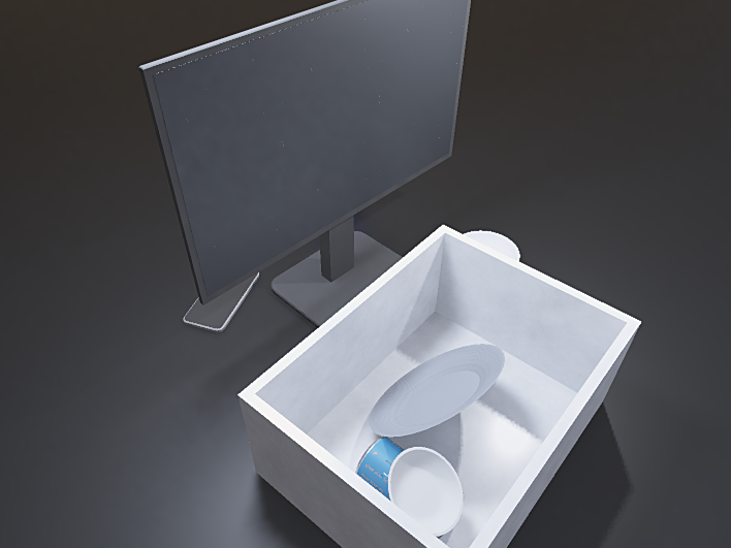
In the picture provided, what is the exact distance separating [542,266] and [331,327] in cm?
50.1

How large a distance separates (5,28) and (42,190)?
0.984 metres

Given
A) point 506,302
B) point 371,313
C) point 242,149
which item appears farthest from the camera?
point 506,302

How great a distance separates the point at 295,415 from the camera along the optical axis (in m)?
0.762

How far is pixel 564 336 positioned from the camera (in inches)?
32.56

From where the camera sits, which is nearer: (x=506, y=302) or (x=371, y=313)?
(x=371, y=313)

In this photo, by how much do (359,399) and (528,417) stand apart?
239 mm

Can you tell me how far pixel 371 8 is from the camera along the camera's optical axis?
761mm

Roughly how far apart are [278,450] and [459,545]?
247 millimetres

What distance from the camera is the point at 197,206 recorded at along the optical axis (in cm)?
71.4

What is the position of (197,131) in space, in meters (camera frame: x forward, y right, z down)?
(0.661, -0.186, -0.158)

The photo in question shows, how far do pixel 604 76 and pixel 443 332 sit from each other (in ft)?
3.554

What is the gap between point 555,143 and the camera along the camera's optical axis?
1384 mm

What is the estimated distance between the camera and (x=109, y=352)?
91.9 cm

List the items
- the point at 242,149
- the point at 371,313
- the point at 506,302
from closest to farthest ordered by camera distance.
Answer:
1. the point at 242,149
2. the point at 371,313
3. the point at 506,302

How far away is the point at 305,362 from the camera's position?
2.358 feet

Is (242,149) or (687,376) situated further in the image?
(687,376)

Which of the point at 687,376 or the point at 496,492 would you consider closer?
the point at 496,492

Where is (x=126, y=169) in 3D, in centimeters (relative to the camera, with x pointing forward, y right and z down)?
(129.0, -51.9, -22.6)

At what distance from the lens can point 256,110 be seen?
0.707 metres

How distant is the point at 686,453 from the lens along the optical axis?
80.1 cm

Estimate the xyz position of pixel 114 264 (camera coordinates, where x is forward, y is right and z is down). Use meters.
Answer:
(1.066, -0.452, -0.017)

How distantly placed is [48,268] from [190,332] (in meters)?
0.322
